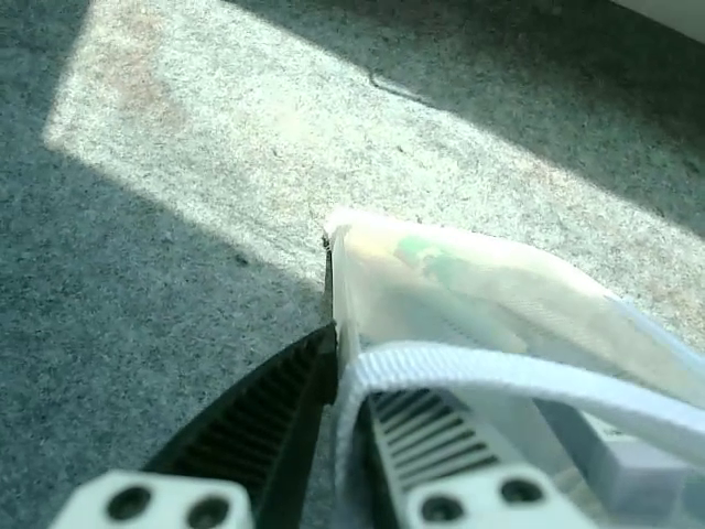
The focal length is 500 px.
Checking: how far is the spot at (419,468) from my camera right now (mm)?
86

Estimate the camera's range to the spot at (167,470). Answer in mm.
82

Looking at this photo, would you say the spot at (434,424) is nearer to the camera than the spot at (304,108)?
yes

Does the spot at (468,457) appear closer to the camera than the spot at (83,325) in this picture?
yes

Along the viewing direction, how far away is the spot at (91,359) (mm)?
257

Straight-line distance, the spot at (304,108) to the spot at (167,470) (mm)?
275

